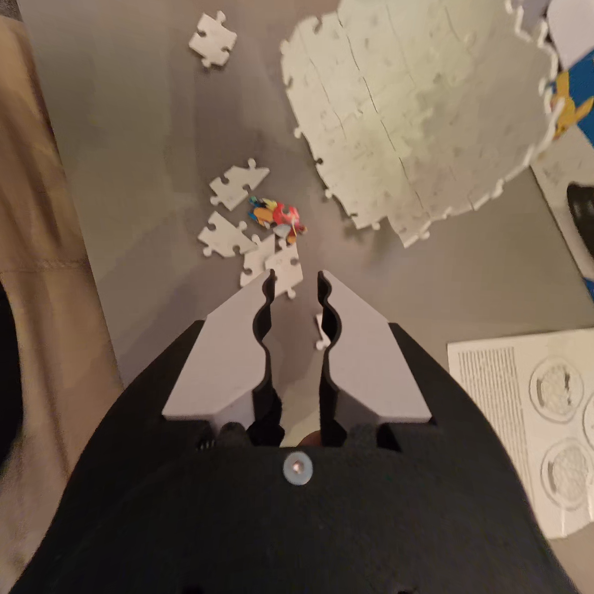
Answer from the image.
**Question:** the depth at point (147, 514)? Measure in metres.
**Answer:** The depth is 0.043 metres.

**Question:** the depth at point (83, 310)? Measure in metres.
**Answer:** The depth is 0.181 metres.

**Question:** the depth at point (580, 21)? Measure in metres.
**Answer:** The depth is 0.213 metres.

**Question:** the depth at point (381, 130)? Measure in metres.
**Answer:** The depth is 0.171 metres.

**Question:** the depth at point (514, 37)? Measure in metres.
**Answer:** The depth is 0.112 metres.

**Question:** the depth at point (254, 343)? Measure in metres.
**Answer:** The depth is 0.084 metres.

